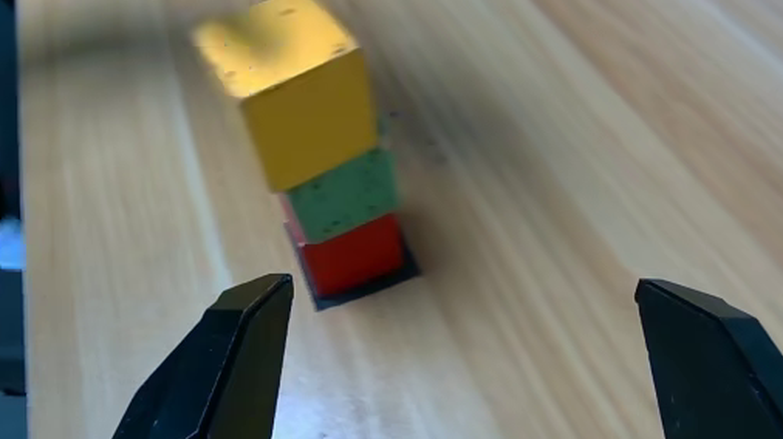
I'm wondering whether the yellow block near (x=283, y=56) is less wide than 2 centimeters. no
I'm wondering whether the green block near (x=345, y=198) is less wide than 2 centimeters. no
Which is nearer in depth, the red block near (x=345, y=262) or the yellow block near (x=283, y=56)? The yellow block sits closer.
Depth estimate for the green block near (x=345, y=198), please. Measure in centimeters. I'd estimate 22.3 centimeters.
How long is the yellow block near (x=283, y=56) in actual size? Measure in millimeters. Around 57 millimeters, longest side.
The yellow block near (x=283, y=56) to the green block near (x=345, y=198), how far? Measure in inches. It's about 2.3 inches.
